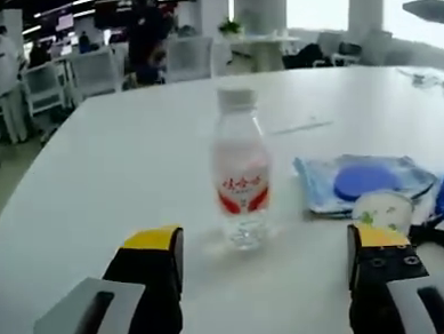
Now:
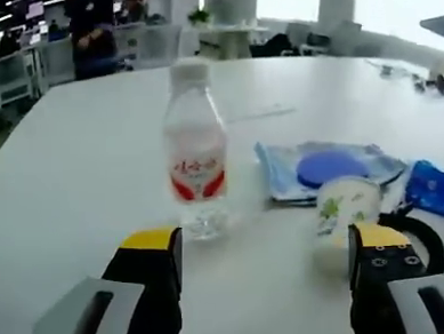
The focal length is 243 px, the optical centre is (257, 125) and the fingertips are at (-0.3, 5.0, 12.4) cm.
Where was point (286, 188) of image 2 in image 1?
[324, 201]
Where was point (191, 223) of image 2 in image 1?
[233, 234]
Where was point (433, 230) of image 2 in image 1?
out of view
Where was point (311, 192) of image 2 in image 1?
[346, 205]
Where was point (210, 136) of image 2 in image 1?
[255, 154]
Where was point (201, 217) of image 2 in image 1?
[242, 229]
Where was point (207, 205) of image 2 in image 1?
[249, 218]
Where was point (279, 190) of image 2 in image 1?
[317, 203]
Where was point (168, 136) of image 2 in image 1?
[215, 154]
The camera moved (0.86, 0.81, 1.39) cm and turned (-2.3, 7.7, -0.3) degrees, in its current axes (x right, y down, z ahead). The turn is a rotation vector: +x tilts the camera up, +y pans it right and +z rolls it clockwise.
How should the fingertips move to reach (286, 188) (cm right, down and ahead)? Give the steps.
Match in image 1: (324, 201)
Lens distortion: small
With the camera's turn undone = (324, 201) rotated by (2.3, -7.7, 0.3) degrees = (289, 189)
Shift in x = 289 - 286 = 3 px, too small to triangulate
Depth by eye: about 30.2 cm
Right of the camera: about 3.7 cm
Down from the camera: about 8.0 cm
Offset = (right, down, depth) - fingertips = (3.7, 8.0, 30.2) - (-0.3, 5.0, 12.4) = (4.0, 3.0, 17.8) cm
Between the fingers? no
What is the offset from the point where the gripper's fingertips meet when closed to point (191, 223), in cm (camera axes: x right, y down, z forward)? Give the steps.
Match in image 1: (233, 234)
Lens distortion: too large to triangulate
Depth by eye: about 21.7 cm
Right of the camera: about -6.5 cm
Down from the camera: about 9.5 cm
Offset = (right, down, depth) - fingertips = (-6.5, 9.5, 21.7) - (-0.3, 5.0, 12.4) = (-6.2, 4.5, 9.3) cm
Between the fingers? no
